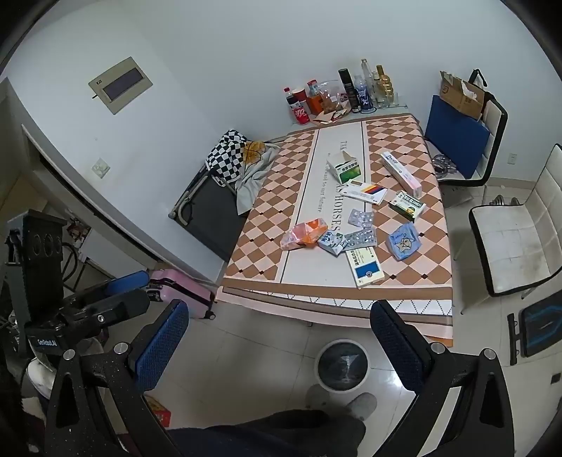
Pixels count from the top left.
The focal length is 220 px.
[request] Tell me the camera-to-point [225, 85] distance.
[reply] 44 inches
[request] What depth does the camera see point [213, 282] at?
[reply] 62 inches
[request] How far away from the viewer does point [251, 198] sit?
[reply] 54 inches
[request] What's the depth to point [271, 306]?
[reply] 23 inches
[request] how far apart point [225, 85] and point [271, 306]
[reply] 52 inches
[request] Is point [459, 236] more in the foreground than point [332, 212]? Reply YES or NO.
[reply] NO
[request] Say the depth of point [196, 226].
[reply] 51 inches
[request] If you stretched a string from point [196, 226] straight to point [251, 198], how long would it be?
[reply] 16 inches
